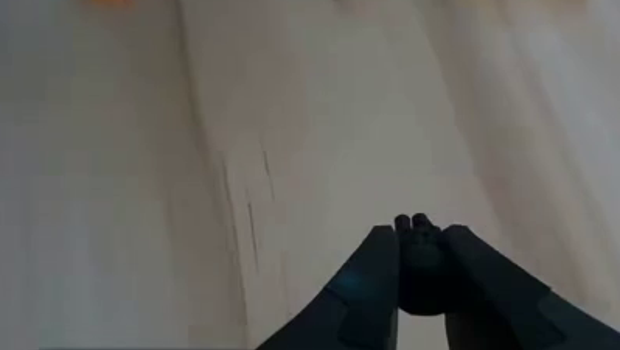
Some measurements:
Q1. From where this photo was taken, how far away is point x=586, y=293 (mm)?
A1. 205 mm

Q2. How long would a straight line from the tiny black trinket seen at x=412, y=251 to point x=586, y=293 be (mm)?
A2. 152 mm

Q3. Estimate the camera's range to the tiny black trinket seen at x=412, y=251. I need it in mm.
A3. 95 mm

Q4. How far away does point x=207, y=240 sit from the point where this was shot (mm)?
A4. 189 mm

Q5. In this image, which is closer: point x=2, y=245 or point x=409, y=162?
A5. Point x=2, y=245

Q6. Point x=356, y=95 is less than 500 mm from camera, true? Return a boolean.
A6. True

